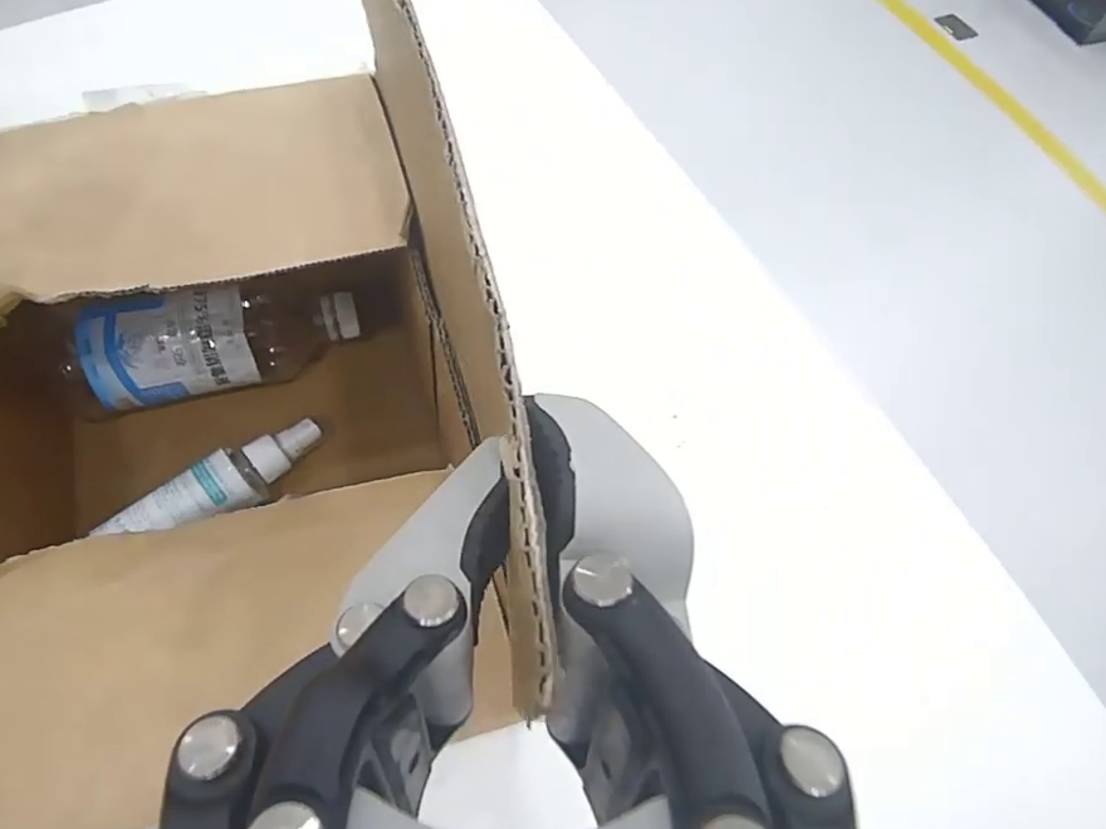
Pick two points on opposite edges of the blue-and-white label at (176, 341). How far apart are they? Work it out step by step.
Real size ~ 8.8 cm
Endpoints: (80, 362), (243, 328)
Size in pixels = sqrt((243 - 80)**2 + (362 - 328)**2) = 167 px
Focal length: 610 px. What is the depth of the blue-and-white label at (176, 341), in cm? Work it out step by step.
Depth = focal length * real size / size in pixels = 610 * 8.8 / 167 = 32.1 cm
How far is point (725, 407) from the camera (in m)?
0.434
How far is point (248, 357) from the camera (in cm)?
35.1
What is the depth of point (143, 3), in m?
0.553
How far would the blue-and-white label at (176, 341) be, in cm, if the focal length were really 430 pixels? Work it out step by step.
Depth = focal length * real size / size in pixels = 430 * 8.8 / 167 = 22.7 cm
